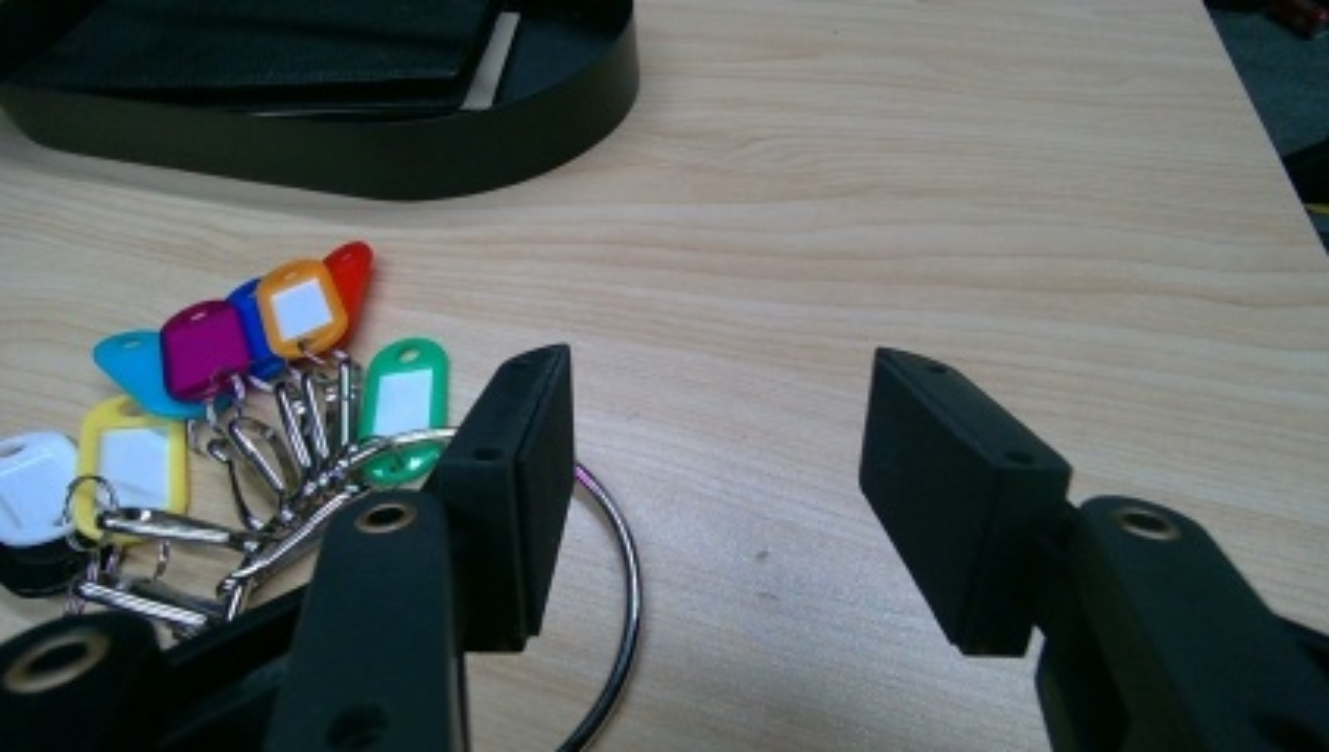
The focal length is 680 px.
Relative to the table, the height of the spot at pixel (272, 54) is 0.9 in.
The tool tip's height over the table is 1.9 in.
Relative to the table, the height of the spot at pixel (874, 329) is 0.0 in.
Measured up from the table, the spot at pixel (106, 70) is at 0.8 in.
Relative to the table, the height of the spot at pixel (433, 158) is 0.6 in.
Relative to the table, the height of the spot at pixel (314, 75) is 0.8 in.
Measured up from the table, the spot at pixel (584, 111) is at 0.6 in.
